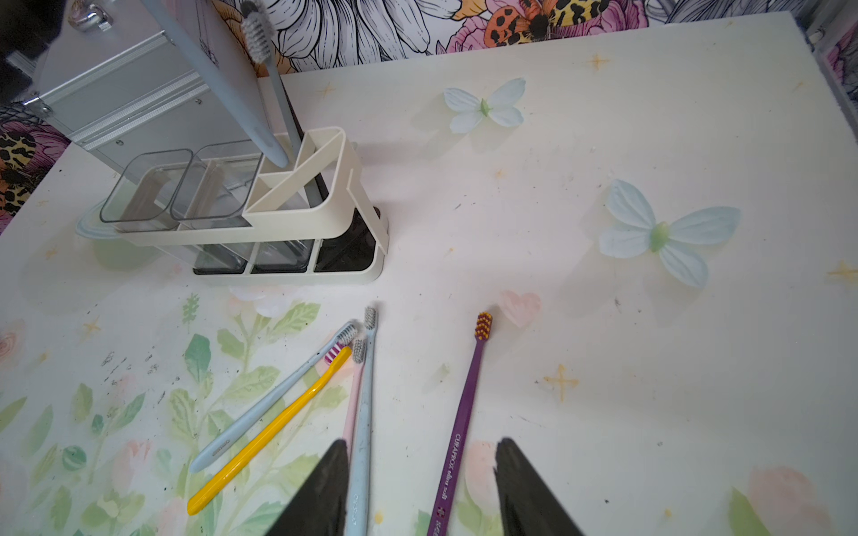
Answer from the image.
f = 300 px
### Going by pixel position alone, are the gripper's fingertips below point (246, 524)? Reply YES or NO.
NO.

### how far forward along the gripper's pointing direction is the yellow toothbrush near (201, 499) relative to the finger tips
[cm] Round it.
Around 9 centimeters to go.

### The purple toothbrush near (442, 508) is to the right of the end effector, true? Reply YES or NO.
YES

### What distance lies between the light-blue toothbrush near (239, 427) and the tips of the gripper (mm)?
258 millimeters away.

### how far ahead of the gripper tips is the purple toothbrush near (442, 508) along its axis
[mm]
Around 65 millimeters forward.

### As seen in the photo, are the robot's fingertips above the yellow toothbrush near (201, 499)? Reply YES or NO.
YES.

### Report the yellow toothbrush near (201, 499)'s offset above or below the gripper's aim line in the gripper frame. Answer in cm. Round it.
The TCP, moving up or down in the end effector's frame to center on the yellow toothbrush near (201, 499), needs to go 18 centimeters down.

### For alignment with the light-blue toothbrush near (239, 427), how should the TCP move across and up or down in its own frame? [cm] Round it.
You'd move 17 centimeters to the left and 15 centimeters down.

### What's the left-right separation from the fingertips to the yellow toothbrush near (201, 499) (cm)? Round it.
Should be 19 centimeters to the left.

